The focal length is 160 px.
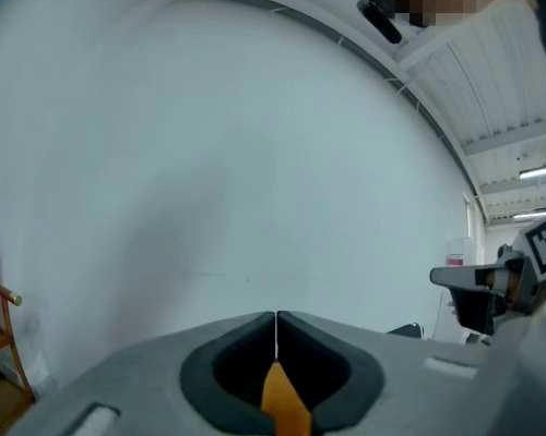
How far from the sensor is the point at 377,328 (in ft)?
2.069

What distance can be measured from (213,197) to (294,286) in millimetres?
389

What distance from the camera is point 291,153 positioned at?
60.3cm

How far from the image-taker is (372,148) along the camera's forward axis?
802mm

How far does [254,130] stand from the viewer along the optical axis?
1.859ft

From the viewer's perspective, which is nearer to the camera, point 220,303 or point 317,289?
point 220,303

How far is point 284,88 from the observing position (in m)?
0.651

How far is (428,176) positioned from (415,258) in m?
0.793

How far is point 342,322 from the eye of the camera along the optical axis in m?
0.568

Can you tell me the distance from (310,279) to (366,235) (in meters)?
0.347

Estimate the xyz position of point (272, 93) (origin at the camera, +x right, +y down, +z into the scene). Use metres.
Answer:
(-0.006, -0.536, 0.624)

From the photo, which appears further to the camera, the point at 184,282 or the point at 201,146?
the point at 201,146

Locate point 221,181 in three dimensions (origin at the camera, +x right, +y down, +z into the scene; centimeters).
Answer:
(-16.0, -11.5, 49.9)

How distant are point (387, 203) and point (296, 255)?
24.07 inches

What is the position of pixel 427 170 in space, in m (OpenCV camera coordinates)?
(1.313, -0.443, 1.081)

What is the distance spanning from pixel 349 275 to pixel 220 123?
0.759m

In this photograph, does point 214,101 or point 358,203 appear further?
point 358,203

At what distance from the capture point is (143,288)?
14.75 inches

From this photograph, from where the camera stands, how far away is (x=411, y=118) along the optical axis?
1.153m

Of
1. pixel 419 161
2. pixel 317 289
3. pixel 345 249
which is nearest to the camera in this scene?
pixel 317 289

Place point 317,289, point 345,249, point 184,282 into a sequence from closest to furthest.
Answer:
point 184,282
point 317,289
point 345,249

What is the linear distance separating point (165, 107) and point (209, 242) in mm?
496

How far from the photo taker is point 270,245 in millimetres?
521
